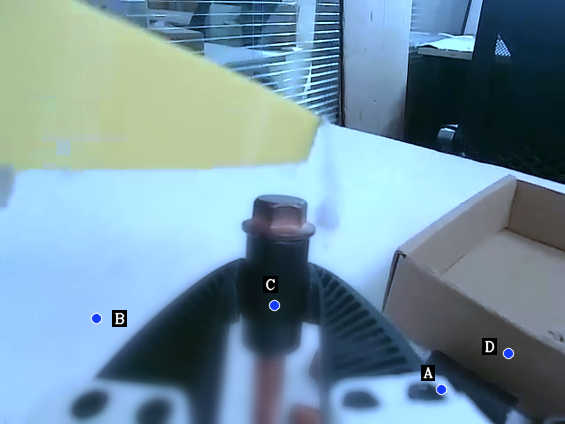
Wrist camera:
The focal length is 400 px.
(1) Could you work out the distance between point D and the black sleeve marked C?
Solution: ~11.2 cm
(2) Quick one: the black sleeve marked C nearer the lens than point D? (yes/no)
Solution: yes
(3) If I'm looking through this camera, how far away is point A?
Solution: ~7.7 cm
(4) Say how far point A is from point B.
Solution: ~20.1 cm
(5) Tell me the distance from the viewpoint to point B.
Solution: ~22.2 cm
